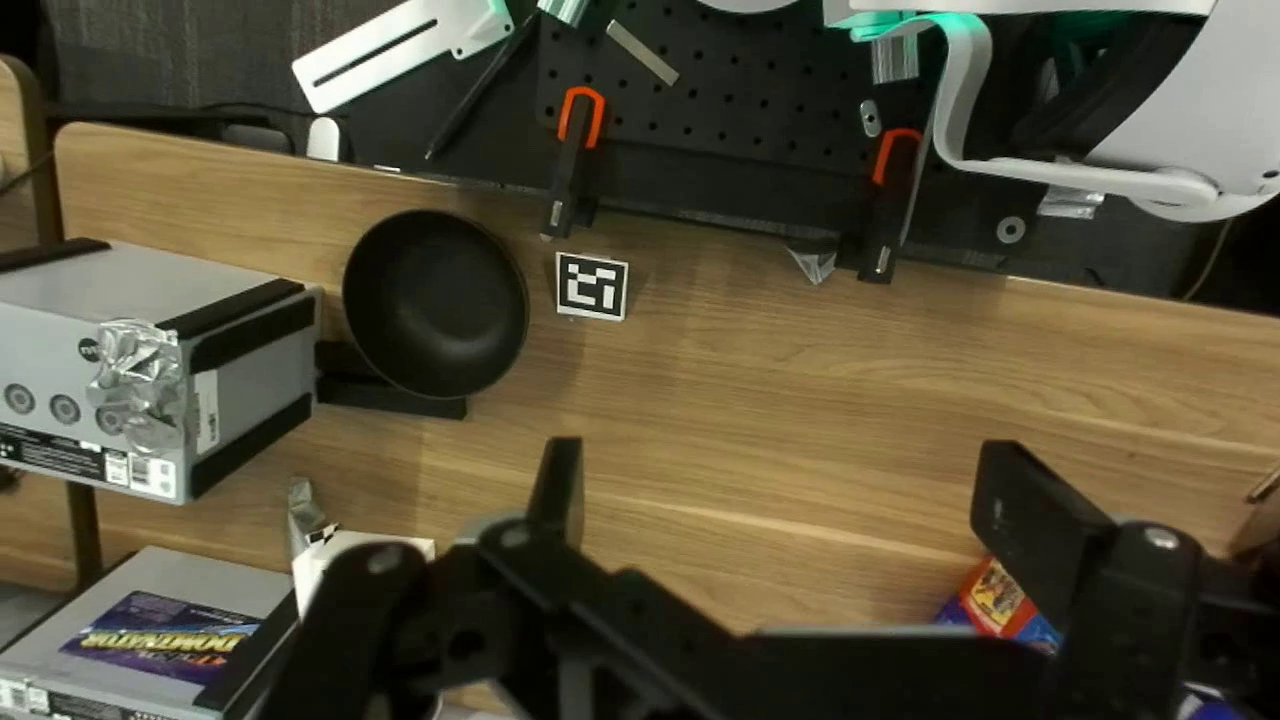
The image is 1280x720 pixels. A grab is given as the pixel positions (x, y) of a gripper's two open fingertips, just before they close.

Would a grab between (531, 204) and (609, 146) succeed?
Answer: Yes

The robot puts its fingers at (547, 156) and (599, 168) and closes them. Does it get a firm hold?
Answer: Yes

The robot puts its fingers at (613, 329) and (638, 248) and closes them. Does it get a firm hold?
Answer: Yes

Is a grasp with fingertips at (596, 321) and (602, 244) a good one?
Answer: Yes

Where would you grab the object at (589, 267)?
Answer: [[581, 321], [603, 243]]

